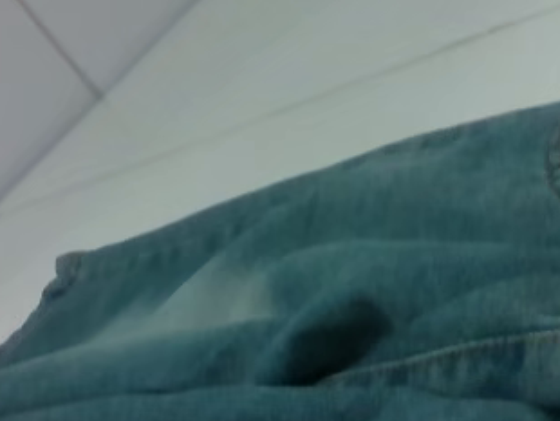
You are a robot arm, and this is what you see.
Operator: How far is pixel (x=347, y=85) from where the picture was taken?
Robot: Approximately 67.4 centimeters.
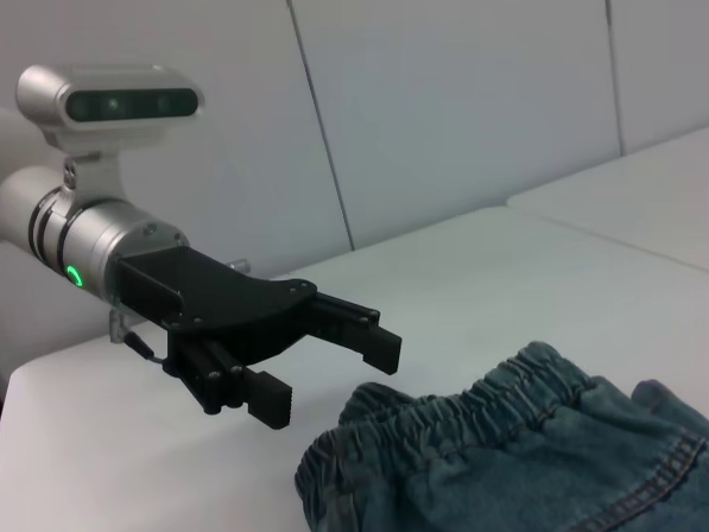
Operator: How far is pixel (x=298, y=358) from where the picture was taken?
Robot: Approximately 62.9 centimeters.
